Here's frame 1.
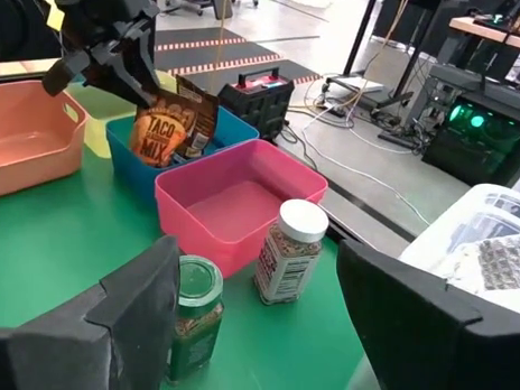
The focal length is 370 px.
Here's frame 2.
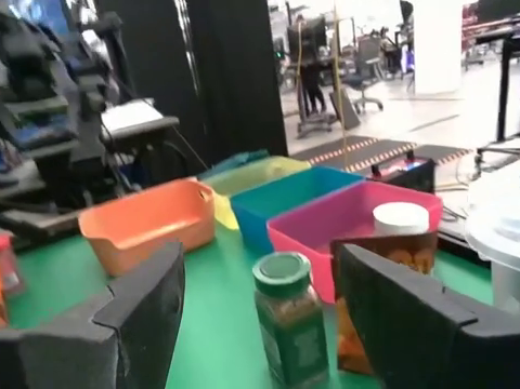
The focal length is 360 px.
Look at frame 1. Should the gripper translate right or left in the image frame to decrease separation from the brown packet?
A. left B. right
A.
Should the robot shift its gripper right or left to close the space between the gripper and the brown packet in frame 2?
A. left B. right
B.
